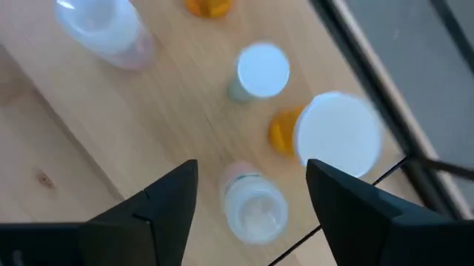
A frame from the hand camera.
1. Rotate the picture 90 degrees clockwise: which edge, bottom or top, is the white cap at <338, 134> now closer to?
Bottom
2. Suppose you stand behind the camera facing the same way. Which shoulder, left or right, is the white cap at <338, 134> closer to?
Right
